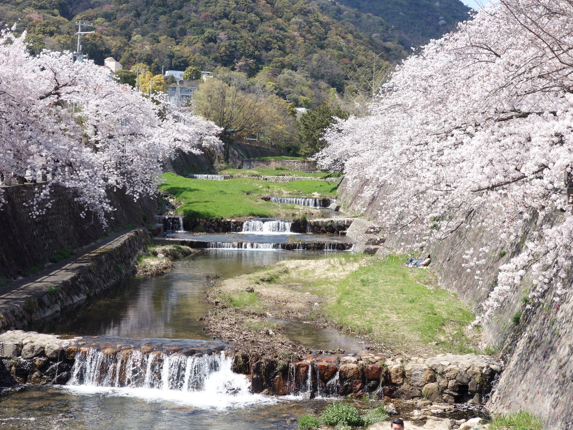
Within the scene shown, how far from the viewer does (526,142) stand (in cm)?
912

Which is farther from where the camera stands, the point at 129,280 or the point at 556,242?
the point at 129,280

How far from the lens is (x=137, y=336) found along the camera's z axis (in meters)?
13.8

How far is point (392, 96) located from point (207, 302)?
12689 mm

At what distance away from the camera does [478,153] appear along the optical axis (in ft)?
30.3

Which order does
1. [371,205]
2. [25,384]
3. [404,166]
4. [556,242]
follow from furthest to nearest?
[371,205]
[404,166]
[25,384]
[556,242]

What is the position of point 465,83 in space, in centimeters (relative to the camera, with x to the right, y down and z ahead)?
(377, -276, 1170)

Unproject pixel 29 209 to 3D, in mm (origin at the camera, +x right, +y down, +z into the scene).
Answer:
(-8162, -159, 17641)

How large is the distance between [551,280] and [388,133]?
16734 millimetres

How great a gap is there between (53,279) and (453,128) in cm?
1198

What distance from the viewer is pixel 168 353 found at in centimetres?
1205

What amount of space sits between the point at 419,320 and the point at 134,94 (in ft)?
77.5

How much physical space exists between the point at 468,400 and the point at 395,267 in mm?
9109

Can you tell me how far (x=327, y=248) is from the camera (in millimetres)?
28453

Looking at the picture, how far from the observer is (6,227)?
52.6ft

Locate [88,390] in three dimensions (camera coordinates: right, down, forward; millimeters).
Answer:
(-4148, 3668, 11625)

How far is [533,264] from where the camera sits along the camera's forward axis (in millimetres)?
7738

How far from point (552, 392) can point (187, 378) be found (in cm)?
720

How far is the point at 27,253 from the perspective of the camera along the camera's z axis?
1719cm

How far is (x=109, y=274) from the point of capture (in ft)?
65.8

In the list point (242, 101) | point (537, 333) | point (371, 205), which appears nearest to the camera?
point (537, 333)

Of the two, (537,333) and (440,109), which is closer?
(537,333)
